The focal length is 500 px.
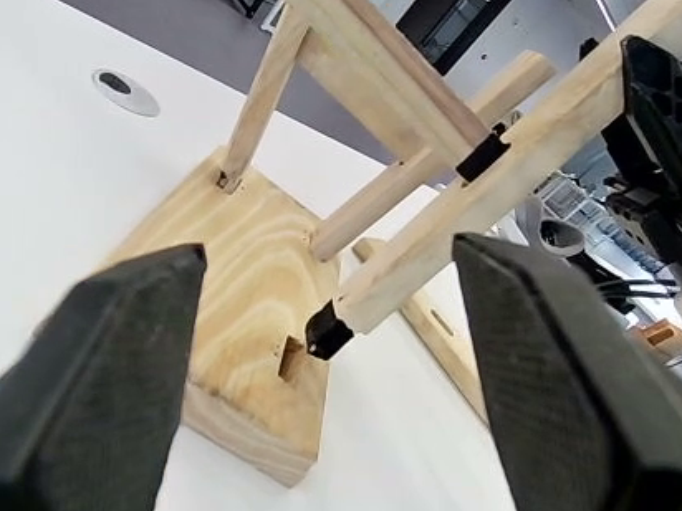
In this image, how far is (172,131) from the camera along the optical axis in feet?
1.419

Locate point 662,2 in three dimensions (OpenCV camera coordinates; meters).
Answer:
(0.130, -0.103, 0.209)

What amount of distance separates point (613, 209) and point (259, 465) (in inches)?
8.50

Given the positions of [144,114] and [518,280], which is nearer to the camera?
[518,280]

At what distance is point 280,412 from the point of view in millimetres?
248

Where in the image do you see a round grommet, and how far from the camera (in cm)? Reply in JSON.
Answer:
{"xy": [126, 91], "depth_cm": 42.5}

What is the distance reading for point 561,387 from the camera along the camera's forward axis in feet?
0.207

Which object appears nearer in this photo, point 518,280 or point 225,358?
point 518,280

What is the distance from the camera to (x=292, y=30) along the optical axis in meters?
0.310

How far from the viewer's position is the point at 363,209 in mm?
364

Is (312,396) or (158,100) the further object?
(158,100)

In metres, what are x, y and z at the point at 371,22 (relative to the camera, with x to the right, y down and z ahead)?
(0.015, -0.113, 0.240)

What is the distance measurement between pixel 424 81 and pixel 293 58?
119 mm

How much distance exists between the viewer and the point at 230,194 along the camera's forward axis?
364 mm

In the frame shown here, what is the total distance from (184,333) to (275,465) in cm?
18.0

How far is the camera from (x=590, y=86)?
211 mm

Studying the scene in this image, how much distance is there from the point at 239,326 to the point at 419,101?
0.149 m

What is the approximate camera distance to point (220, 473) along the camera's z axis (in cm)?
23.2
